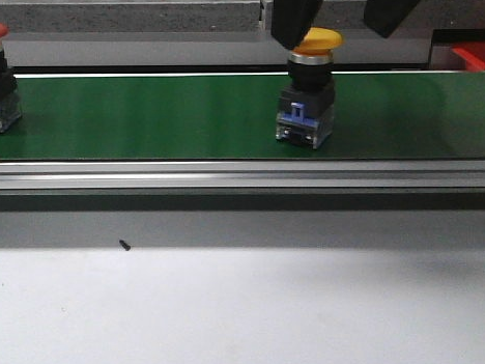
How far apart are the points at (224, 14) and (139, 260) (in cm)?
37.9
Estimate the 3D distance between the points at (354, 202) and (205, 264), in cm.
14.0
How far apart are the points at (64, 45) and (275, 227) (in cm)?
42.3
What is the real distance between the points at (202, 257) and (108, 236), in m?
0.072
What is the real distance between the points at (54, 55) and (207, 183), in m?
0.412
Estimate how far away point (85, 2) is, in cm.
64.6
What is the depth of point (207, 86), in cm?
45.0
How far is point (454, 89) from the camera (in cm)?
42.9
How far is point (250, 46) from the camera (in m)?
0.679
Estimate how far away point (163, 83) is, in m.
0.458
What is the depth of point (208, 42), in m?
0.681
